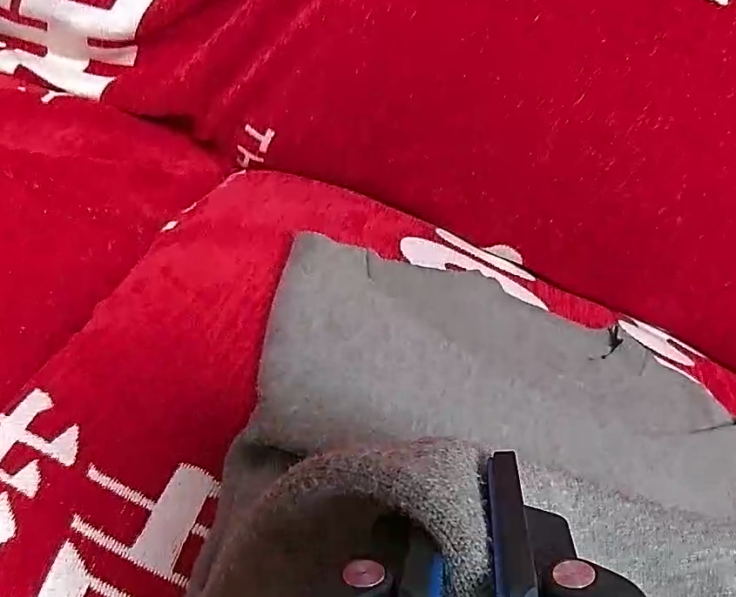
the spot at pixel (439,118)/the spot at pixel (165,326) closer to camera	The spot at pixel (165,326)
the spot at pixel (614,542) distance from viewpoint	5.2 in
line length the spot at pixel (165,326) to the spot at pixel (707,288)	17.7 in
